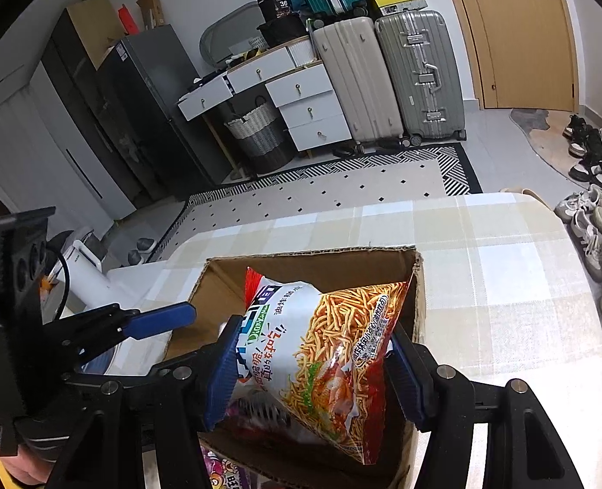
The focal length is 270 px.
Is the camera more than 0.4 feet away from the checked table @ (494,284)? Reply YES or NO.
YES.
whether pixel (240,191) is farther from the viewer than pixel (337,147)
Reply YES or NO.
YES.
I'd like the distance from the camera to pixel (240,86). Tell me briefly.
Relative to the camera, pixel (240,86) sits at a depth of 4.9 feet.
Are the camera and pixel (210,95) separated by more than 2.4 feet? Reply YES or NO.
YES.
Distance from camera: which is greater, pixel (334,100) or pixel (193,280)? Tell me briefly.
Of pixel (334,100) and pixel (193,280), the one farther from the camera is pixel (334,100).
